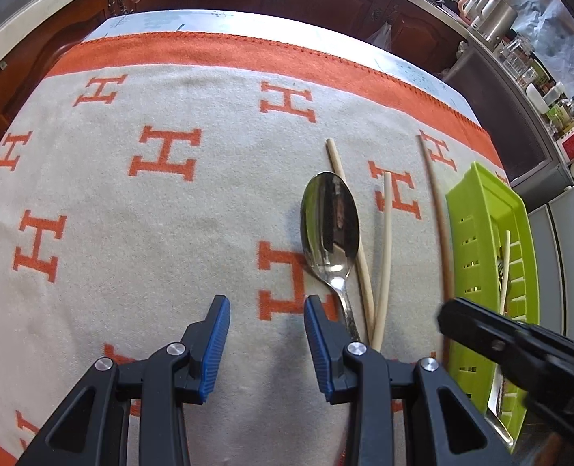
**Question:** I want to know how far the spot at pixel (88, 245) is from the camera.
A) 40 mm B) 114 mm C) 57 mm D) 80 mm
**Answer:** B

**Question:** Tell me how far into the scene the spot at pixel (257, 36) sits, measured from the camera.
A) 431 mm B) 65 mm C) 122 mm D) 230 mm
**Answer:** D

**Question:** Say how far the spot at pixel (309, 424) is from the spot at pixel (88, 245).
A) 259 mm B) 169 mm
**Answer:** B

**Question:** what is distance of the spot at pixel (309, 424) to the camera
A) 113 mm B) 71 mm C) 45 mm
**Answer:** A

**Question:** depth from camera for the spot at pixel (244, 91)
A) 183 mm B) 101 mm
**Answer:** A

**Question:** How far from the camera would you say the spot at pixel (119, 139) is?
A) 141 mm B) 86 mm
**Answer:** A

